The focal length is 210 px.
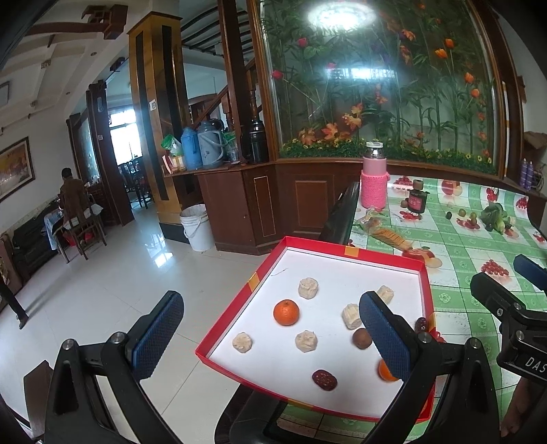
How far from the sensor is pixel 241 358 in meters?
0.21

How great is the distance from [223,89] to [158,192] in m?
1.21

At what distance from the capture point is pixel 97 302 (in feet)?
4.28

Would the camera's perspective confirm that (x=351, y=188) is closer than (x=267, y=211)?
Yes

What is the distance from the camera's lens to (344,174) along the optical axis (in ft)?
4.30

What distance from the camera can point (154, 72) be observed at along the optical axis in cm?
127.9

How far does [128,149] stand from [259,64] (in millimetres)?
3797

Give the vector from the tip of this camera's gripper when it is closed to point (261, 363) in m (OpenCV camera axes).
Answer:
(-0.011, 0.116, 0.074)

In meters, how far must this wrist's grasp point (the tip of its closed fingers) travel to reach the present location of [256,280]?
0.18

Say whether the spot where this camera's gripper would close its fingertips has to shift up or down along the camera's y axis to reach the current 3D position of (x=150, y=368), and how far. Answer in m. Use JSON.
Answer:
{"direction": "down", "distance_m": 0.020}

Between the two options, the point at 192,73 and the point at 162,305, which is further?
the point at 192,73

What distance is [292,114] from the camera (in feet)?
4.32

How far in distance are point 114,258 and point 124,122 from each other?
3696 millimetres

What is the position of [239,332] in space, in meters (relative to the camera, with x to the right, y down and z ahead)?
(-0.041, 0.130, 0.244)

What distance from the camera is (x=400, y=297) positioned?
26.3 centimetres

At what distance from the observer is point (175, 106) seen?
1.63m

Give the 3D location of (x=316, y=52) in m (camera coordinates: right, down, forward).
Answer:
(0.301, -1.193, 1.004)

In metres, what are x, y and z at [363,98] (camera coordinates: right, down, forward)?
(0.591, -0.856, 1.070)

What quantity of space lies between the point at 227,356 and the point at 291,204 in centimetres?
141.7

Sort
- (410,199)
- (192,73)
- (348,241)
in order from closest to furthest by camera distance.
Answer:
(348,241) → (410,199) → (192,73)

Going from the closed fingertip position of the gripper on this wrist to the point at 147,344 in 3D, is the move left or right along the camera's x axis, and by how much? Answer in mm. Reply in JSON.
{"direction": "left", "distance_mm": 47}

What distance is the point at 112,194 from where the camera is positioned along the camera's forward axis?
2.62 m

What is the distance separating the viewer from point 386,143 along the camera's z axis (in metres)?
1.18

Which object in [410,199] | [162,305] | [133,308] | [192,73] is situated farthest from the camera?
[192,73]

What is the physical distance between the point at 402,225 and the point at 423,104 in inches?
45.65

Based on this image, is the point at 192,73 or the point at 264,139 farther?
the point at 192,73

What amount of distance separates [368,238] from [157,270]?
1811 mm
